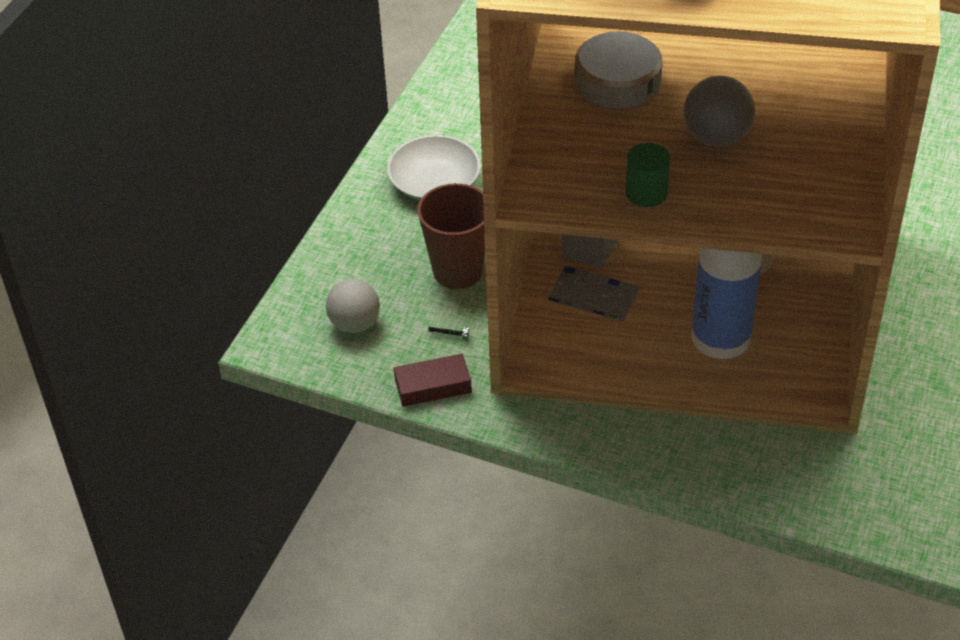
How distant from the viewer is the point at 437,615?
2671 millimetres

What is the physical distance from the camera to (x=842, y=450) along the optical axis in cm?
168.5

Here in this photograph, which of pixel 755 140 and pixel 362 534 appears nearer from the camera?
pixel 755 140

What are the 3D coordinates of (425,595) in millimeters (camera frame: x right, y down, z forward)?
(-86, 434, 2697)

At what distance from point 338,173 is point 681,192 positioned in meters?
1.07

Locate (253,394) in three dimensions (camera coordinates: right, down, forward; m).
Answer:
(-0.329, 0.108, 2.487)

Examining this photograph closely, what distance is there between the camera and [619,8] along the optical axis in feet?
4.54

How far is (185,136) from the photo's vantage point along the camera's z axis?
2.08 metres

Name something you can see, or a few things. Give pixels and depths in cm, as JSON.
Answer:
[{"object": "cup", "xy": [457, 249], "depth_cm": 179.1}, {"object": "cylinder", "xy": [647, 174], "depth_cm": 153.8}]

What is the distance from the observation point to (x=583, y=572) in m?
2.72

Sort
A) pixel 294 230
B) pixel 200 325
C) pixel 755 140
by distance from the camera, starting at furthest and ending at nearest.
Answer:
pixel 294 230, pixel 200 325, pixel 755 140

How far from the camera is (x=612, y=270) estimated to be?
184.5 centimetres

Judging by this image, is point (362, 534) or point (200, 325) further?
point (362, 534)

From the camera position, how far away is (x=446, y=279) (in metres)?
1.84

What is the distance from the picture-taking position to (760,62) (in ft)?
5.59

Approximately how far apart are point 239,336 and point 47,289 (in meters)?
0.23

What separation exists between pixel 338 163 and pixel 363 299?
0.81m

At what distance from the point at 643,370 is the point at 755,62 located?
329 mm
